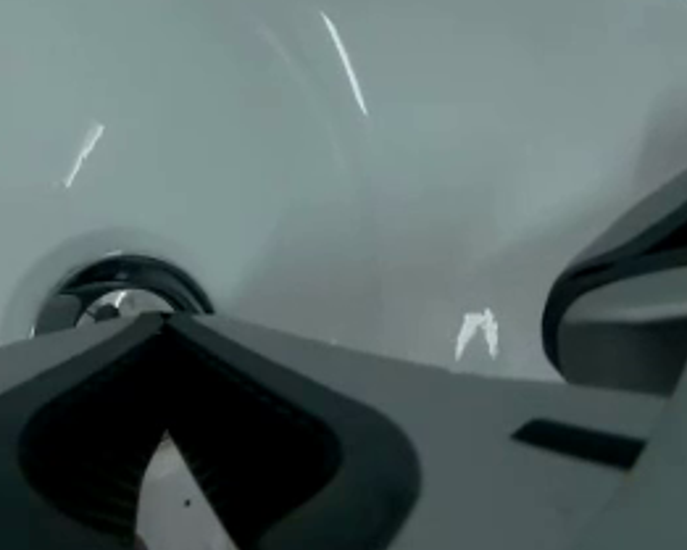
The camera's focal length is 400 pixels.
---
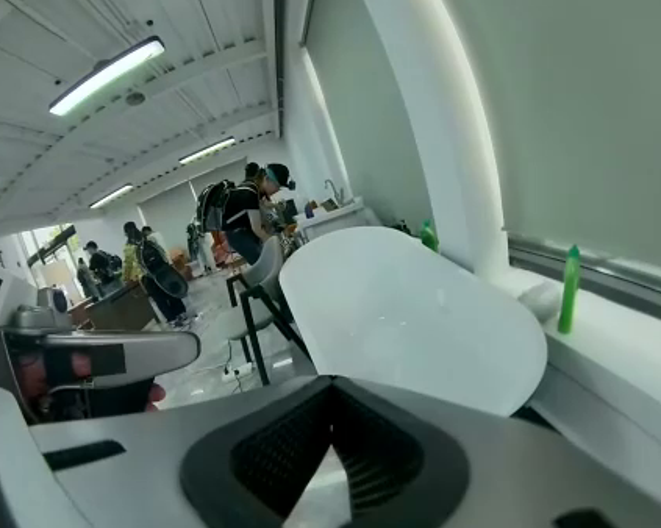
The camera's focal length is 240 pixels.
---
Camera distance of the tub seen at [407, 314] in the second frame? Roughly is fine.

approx. 1152 mm

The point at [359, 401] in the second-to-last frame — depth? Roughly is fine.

approx. 81 mm

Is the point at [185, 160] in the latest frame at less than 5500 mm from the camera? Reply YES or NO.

YES

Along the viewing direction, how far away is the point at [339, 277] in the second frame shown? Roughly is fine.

approx. 1334 mm

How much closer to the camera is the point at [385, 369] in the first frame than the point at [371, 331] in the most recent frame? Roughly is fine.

1146 mm

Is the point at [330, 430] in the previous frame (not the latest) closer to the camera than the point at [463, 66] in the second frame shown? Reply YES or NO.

YES

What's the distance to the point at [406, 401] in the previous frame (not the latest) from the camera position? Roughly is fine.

approx. 82 mm

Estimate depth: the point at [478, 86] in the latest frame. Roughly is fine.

approx. 598 mm

